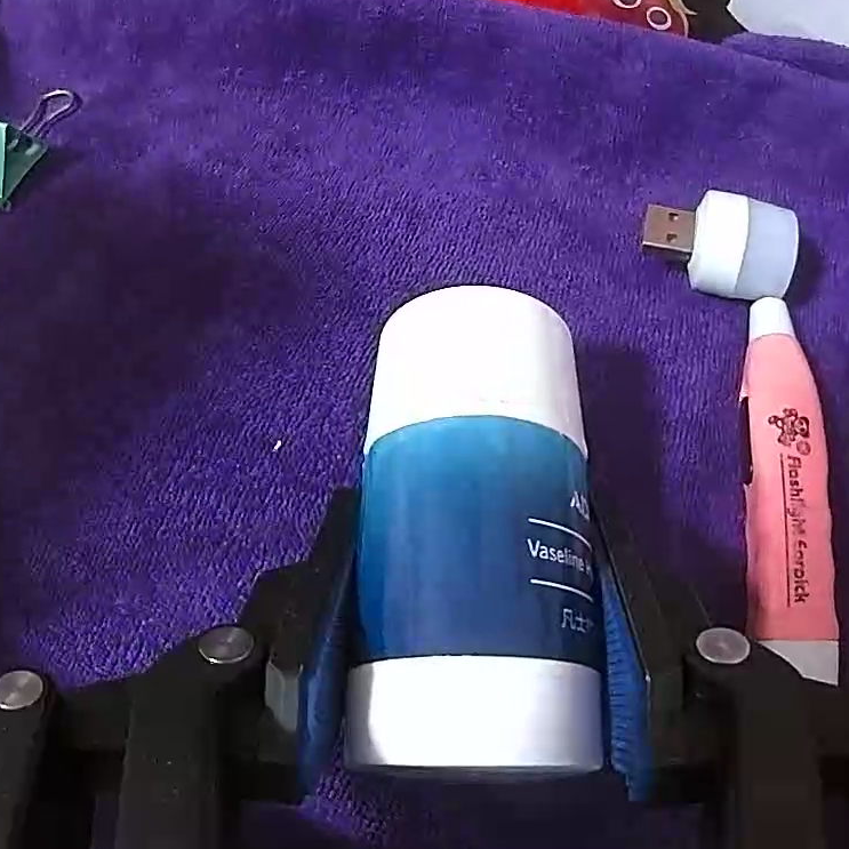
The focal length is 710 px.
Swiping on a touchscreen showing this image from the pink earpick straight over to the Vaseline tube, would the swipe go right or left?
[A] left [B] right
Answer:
A
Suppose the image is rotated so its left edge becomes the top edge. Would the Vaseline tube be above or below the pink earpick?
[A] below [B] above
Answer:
B
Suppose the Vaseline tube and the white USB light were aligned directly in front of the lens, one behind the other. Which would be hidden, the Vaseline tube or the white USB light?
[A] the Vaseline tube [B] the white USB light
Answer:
B
